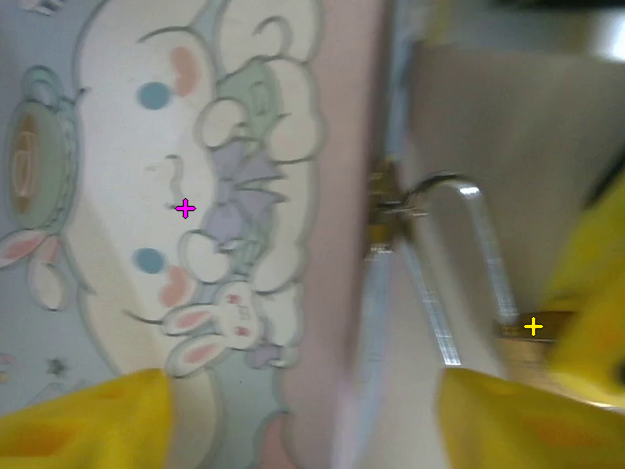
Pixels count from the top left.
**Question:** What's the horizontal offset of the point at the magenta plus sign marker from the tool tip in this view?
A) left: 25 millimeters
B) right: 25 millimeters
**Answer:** A) left: 25 millimeters

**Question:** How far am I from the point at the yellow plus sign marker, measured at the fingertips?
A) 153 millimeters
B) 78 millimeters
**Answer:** B) 78 millimeters

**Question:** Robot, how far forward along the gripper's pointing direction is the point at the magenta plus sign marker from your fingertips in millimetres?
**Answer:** 11 millimeters

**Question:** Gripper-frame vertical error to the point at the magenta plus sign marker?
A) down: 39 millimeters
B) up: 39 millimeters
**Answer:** B) up: 39 millimeters

